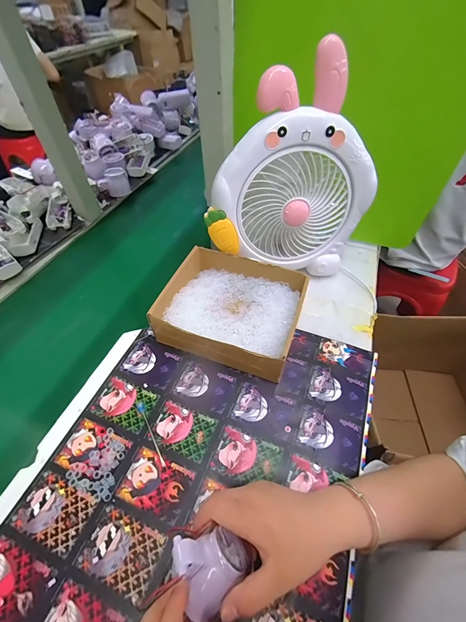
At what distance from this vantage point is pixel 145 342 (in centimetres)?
45.1

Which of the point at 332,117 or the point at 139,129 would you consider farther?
the point at 139,129

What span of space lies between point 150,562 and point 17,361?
477 mm

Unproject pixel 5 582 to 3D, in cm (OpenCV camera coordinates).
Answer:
(-23.0, 27.4, 27.9)

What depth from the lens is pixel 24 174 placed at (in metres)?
0.73

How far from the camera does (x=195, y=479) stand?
33.6 cm

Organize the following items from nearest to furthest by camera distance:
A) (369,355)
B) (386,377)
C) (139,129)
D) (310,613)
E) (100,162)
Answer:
(310,613) < (369,355) < (100,162) < (139,129) < (386,377)

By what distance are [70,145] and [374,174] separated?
574 millimetres

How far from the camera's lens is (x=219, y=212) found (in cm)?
44.5

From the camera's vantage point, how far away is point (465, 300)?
4.043 ft

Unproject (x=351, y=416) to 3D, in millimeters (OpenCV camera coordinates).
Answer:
(164, 147, 383)

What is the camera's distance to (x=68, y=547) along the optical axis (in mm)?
297

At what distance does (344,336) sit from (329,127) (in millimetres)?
312

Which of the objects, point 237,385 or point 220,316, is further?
point 220,316

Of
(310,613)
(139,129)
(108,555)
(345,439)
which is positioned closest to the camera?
(310,613)

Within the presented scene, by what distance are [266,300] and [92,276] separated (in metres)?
0.48

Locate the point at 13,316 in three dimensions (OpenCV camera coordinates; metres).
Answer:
(-0.469, 0.012, 0.590)

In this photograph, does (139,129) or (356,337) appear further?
(139,129)

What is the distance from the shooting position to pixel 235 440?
360 mm

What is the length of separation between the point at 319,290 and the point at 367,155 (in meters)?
0.23

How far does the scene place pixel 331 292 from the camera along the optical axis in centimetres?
52.2

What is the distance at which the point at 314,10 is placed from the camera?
0.39 meters

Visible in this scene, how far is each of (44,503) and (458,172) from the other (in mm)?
987
